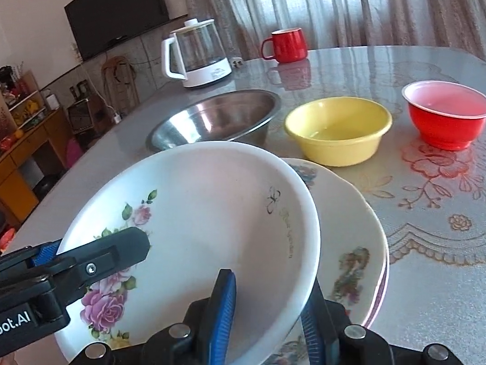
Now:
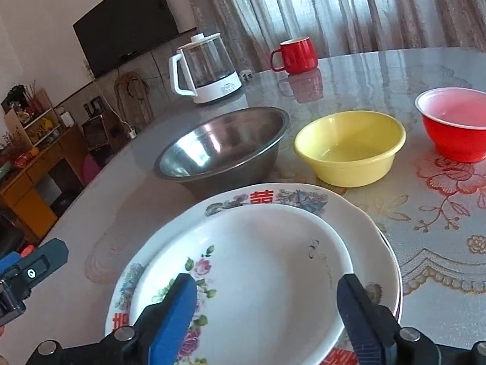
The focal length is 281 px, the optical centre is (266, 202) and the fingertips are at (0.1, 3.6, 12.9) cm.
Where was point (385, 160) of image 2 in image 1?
[372, 141]
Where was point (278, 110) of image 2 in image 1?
[270, 93]
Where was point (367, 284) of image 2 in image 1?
[355, 249]
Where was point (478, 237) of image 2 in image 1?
[459, 216]
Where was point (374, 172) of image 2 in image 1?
[360, 153]
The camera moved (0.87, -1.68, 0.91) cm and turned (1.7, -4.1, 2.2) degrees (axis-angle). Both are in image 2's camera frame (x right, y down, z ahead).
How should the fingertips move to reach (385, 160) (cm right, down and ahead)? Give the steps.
In image 1: (372, 141)
Lens distortion: too large to triangulate
Estimated depth ~ 22.9 cm
Right of the camera ~ 10.4 cm
Down from the camera ~ -3.7 cm
From the fingertips = (right, down, depth) - fingertips = (10.4, -3.7, 22.9) - (0.1, 3.6, 12.9) = (10.3, -7.3, 10.0) cm
Would closing now pinch that exact spot? no
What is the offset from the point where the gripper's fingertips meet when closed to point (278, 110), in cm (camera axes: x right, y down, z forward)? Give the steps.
In image 1: (270, 93)
Lens distortion: small
Corrected for the turn = (270, 93) rotated by (-1.7, 4.1, -2.2) degrees = (286, 102)
Disparity in x = 286 - 278 = 8 px, too small to triangulate
Estimated depth ~ 33.9 cm
Right of the camera ~ 1.5 cm
Down from the camera ~ -11.5 cm
From the fingertips = (right, down, depth) - fingertips = (1.5, -11.5, 33.9) - (0.1, 3.6, 12.9) = (1.4, -15.1, 21.0) cm
Would closing now pinch that exact spot? no
